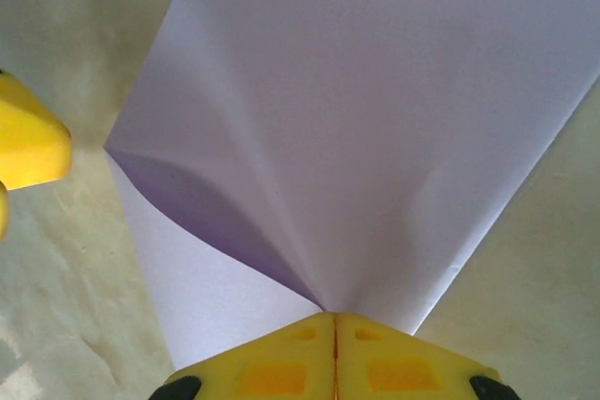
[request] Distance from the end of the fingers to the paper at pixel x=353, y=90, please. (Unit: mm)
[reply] My estimate: 55 millimetres.
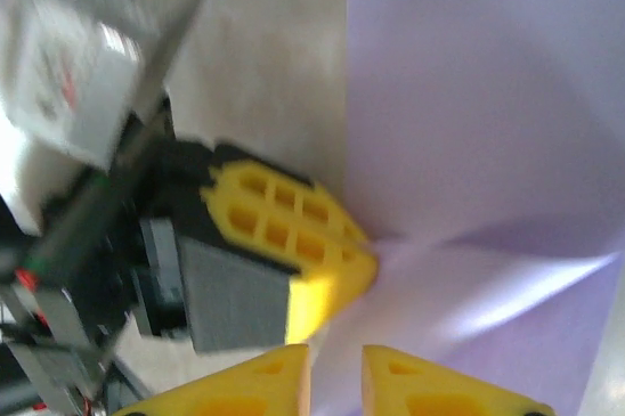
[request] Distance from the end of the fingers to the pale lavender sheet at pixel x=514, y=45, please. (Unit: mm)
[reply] My estimate: 99 millimetres.
